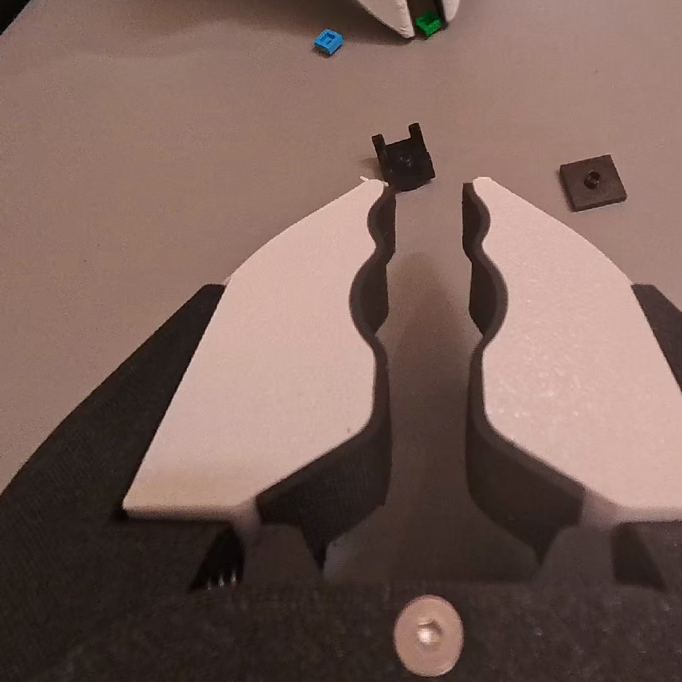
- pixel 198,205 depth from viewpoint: 8.0 in.
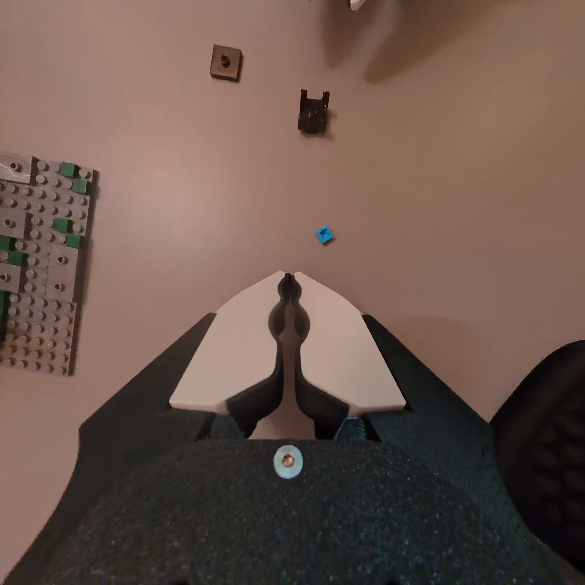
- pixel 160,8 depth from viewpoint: 5.6 in.
